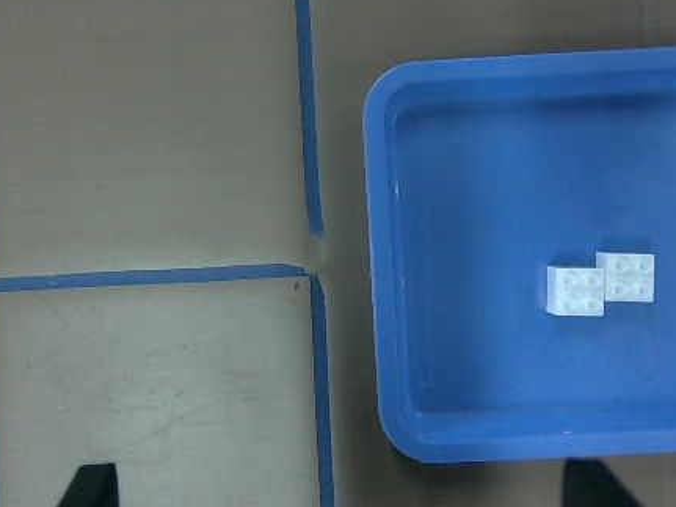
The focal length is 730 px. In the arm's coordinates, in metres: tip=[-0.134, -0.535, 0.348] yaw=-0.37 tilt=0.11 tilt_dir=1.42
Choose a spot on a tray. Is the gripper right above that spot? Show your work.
Tray: pixel (386, 300)
Spot straight below the gripper: (319, 292)
Gap right in the image ≈ 0.045 m
Gap up in the image ≈ -0.002 m
Image right, in the arm's axes = (cos(yaw), sin(yaw)) = (cos(-0.37), sin(-0.37)) = (0.932, -0.362)
Image up, in the arm's axes = (-sin(yaw), cos(yaw)) = (0.362, 0.932)
Move = gap right × image right + gap up × image up = 0.045 × (0.932, -0.362) + (-0.002) × (0.362, 0.932) = (0.041, -0.018) m
Goal = tip + move = (-0.134, -0.535) + (0.041, -0.018) = (-0.093, -0.553) m
Distance to move = √(0.041² + (-0.018)²) = 0.045 m
Lined up (within 0.02 m)? 0.045 ≥ 0.02, so no
